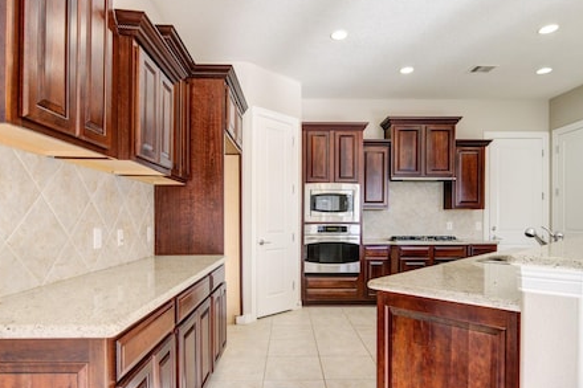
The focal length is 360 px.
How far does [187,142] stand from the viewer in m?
2.85

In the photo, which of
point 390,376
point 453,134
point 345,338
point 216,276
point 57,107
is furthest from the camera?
point 453,134

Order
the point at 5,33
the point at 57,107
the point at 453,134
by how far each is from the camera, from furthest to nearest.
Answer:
the point at 453,134 → the point at 57,107 → the point at 5,33

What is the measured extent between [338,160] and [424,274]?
307cm

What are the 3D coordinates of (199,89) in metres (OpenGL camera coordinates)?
(-0.74, 0.83, -2.93)

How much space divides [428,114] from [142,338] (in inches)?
210

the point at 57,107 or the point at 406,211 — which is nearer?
the point at 57,107

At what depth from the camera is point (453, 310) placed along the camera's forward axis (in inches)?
56.1

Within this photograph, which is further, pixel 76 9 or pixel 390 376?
pixel 390 376

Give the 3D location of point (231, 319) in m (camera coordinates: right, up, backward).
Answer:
(-0.68, -1.42, -3.89)

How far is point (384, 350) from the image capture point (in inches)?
63.6

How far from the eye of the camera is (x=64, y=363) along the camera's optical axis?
3.36ft

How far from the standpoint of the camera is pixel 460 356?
141 cm

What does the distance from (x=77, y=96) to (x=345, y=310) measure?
3.89 m

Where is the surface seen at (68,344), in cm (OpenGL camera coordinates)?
(-67, -45, -103)

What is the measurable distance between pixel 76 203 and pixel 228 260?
2248 mm

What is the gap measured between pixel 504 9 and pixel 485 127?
2.72 meters

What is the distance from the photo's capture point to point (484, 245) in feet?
15.6

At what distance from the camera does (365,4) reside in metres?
3.07

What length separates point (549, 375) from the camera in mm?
1201

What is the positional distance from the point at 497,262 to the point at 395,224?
302 centimetres

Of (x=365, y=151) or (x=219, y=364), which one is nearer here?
(x=219, y=364)

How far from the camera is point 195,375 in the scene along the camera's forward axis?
6.58ft
